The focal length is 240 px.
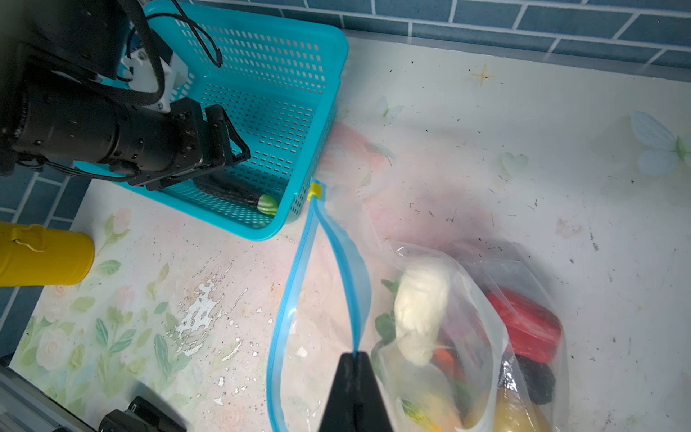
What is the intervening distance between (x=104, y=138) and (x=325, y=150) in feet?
0.865

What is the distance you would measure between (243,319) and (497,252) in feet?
1.228

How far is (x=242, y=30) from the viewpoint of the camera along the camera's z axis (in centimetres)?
35.9

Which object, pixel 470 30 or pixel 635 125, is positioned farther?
pixel 470 30

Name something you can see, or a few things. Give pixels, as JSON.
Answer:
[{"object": "slider", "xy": [315, 189]}, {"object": "bag", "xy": [470, 298]}, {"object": "zipper", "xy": [295, 283]}]

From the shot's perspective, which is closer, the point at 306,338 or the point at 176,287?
the point at 306,338

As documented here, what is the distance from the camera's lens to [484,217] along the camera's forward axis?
0.334 meters

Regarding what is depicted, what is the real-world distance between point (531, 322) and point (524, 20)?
38.6cm

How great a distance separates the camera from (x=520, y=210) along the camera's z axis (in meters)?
0.327

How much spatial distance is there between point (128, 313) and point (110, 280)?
0.231ft

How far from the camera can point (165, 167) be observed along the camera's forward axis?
0.742 feet

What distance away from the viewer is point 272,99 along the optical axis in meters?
0.431

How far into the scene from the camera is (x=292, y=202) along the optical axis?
291 millimetres

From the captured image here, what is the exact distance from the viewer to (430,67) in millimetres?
387

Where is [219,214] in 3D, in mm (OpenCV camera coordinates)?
(-163, -14, 300)

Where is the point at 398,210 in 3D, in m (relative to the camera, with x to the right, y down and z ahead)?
(0.069, -0.021, 0.356)

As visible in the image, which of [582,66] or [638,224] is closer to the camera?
[638,224]

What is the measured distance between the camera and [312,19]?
458 millimetres
